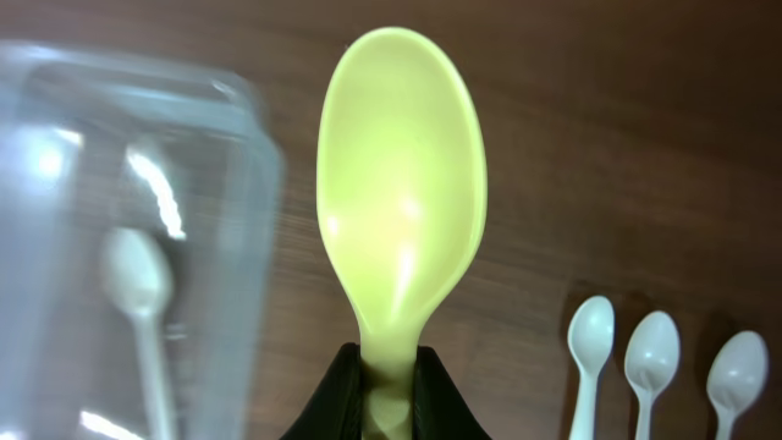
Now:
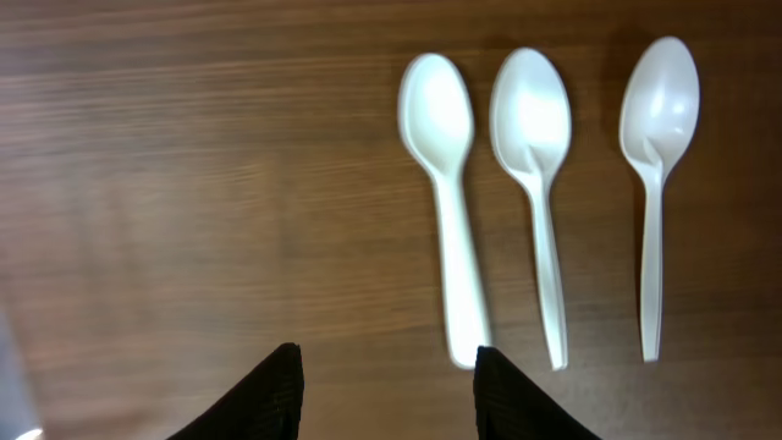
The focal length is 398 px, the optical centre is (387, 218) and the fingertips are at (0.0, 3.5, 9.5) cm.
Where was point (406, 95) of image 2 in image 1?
[576, 317]
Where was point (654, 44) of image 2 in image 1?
[741, 332]
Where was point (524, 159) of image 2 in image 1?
[640, 377]
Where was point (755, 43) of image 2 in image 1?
out of view
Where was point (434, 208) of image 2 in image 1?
[575, 393]
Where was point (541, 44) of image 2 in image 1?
[665, 306]
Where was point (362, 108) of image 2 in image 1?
[542, 311]
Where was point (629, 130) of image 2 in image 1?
[715, 380]
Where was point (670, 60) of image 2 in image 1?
[750, 348]
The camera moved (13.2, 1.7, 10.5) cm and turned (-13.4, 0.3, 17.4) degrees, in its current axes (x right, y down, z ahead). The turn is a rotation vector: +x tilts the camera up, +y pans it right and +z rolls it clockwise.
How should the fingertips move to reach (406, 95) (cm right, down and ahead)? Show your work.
Match in image 1: (576, 317)
Lens distortion: small
With the camera's turn undone = (576, 317) rotated by (13.4, -0.3, -17.4) degrees = (578, 164)
Parallax in x = 578 - 406 = 172 px
Pixels from centre = 578 - 387 = 191 px
Depth = (focal length * move right - pixels from centre * move ahead) / parallax = (398 * 13.2 - 191 * 10.5) / 172 = (5253.6 - 2005.5) / 172 = 3248.1 / 172 = 18.9 cm
Right of the camera = (x - centre x) * depth / focal length = (406 - 387) * 18.9 / 398 = 0.9 cm
Down from the camera = (y - centre y) * depth / focal length = (95 - 218) * 18.9 / 398 = -5.8 cm
Offset = (right, down, depth) - fingertips = (0.9, -5.8, 18.9) - (0.0, 3.5, 9.5) = (0.9, -9.3, 9.4) cm
Between the fingers? no
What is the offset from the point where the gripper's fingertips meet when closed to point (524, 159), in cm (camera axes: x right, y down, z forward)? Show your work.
Match in image 1: (640, 377)
Lens distortion: small
With the camera's turn undone = (640, 377) rotated by (13.4, -0.3, -17.4) degrees = (648, 201)
Parallax in x = 648 - 524 = 124 px
Pixels from centre = 648 - 387 = 261 px
Depth = (focal length * move right - pixels from centre * move ahead) / parallax = (398 * 13.2 - 261 * 10.5) / 124 = (5253.6 - 2740.5) / 124 = 2513.1 / 124 = 20.3 cm
Right of the camera = (x - centre x) * depth / focal length = (524 - 387) * 20.3 / 398 = 7.0 cm
Down from the camera = (y - centre y) * depth / focal length = (159 - 218) * 20.3 / 398 = -3.0 cm
Offset = (right, down, depth) - fingertips = (7.0, -3.0, 20.3) - (0.0, 3.5, 9.5) = (7.0, -6.5, 10.8) cm
Between the fingers? no
